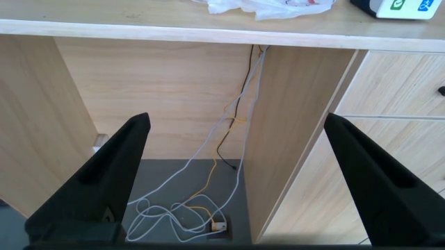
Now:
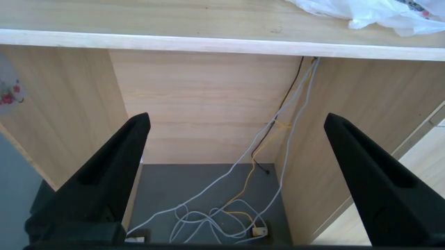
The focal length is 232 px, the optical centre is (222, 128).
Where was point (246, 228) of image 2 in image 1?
[204, 223]
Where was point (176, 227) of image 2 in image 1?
[135, 221]
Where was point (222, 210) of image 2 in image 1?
[184, 204]
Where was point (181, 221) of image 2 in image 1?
[140, 215]
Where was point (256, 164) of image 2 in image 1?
[221, 160]
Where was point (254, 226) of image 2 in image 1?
[212, 221]
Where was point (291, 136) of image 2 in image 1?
[251, 131]
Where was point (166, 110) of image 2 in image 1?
[124, 104]
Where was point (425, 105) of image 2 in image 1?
[324, 95]
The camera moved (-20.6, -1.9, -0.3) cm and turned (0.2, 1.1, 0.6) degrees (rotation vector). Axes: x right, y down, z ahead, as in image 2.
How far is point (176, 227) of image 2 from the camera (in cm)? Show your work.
Same point in image 1: (135, 221)
Lens distortion: small
Without the rotation = (135, 221) rotated by (-0.2, -1.1, -0.6) degrees = (131, 224)
Disparity in x = 131 - 176 = -45 px
Pixels from centre = 131 - 222 = -91 px
Depth = (focal length * move right - pixels from centre * move ahead) / disparity = (232 * (-20.6) - (-91) * (-0.3)) / (-45) = (-4779.2 - 27.3) / (-45) = -4806.5 / (-45) = 106.8 cm
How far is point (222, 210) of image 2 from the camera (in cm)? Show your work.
Same point in image 1: (184, 204)
Lens distortion: small
Without the rotation = (184, 204) rotated by (-0.2, -1.1, -0.6) degrees = (180, 206)
Disparity in x = 180 - 222 = -42 px
Pixels from centre = 180 - 222 = -42 px
Depth = (focal length * move right - pixels from centre * move ahead) / disparity = (232 * (-20.6) - (-42) * (-0.3)) / (-42) = (-4779.2 - 12.6) / (-42) = -4791.8 / (-42) = 114.1 cm
